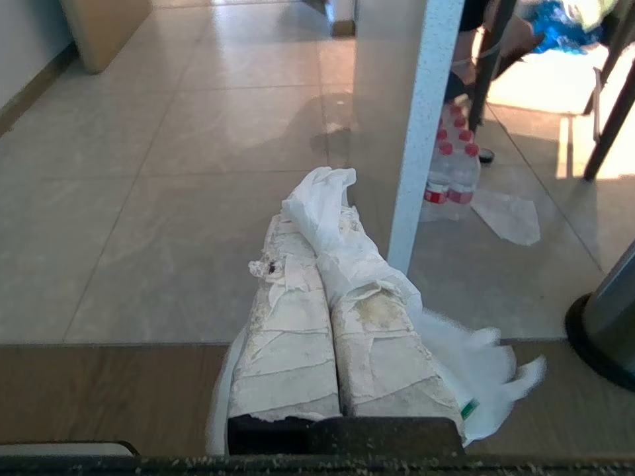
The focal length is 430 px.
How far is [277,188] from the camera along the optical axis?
128.2cm

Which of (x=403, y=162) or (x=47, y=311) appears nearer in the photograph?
(x=403, y=162)

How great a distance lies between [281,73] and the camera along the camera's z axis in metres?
1.879

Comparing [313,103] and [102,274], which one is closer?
[102,274]

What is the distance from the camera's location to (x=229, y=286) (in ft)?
3.297

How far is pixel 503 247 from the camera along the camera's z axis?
1.108m

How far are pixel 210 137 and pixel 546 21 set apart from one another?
65.44 inches

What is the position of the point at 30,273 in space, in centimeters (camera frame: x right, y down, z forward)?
(-73.3, 9.0, 102.7)

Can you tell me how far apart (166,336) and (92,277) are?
28.1cm

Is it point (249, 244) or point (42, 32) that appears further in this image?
point (42, 32)

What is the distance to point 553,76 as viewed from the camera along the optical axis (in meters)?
1.830

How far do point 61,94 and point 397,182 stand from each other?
174.0 cm

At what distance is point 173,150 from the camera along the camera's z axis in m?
1.436

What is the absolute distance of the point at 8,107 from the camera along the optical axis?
1561 millimetres

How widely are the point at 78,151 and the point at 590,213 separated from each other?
160.1 cm

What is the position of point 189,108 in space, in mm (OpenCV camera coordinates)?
(-507, -513, 1653)

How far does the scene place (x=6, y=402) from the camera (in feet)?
2.589
